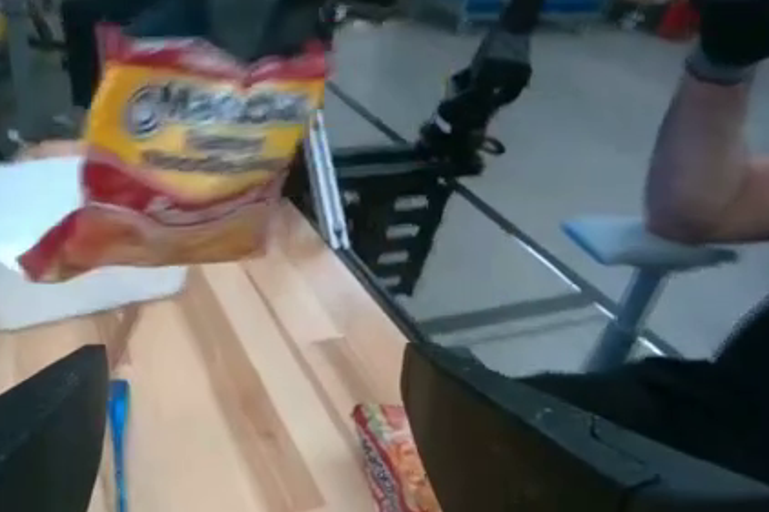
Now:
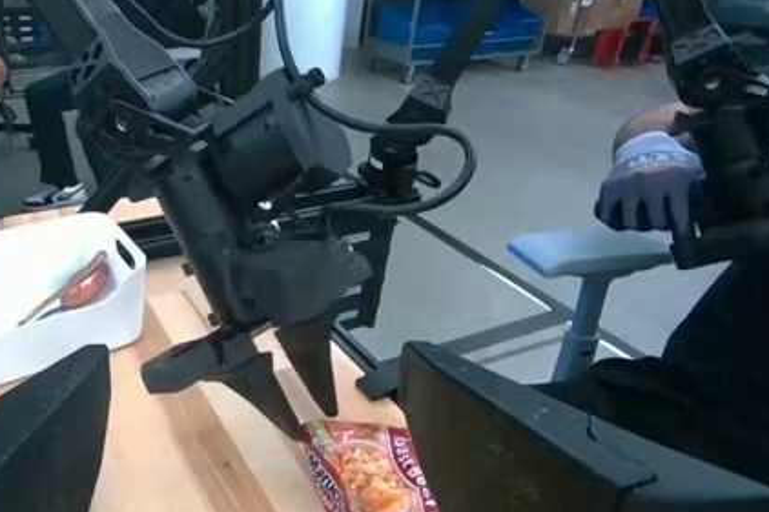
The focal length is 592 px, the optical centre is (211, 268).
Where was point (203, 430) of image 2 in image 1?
[246, 395]
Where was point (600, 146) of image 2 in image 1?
[650, 122]
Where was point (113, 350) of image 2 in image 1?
[154, 301]
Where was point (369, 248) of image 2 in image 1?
[421, 217]
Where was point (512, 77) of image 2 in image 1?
[569, 41]
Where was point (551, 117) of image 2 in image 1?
[605, 88]
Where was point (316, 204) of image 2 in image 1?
[369, 163]
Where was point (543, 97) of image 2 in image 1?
[600, 66]
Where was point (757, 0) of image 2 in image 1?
out of view
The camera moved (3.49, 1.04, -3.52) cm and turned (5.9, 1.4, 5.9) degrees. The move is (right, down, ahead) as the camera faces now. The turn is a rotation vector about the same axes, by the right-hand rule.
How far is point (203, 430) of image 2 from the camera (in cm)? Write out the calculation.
Match in image 1: (246, 395)
Lens distortion: small
Without the rotation = (246, 395) rotated by (-5.9, -1.4, -5.9) degrees = (249, 456)
Shift in x = 249 - 203 = 46 px
Pixels from centre = 249 - 211 = 38 px
Depth = (focal length * move right - pixels from centre * move ahead) / shift = (592 * 3.49 - 38 * (-3.52)) / 46 = (2066.08 - (-133.76)) / 46 = 2199.84 / 46 = 47.8 cm
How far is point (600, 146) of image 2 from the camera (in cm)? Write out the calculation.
Match in image 1: (650, 122)
Lens distortion: small
Without the rotation = (650, 122) rotated by (-5.9, -1.4, -5.9) degrees = (605, 146)
Shift in x = 605 - 600 = 5 px, too small to triangulate
Depth ≈ 376.4 cm
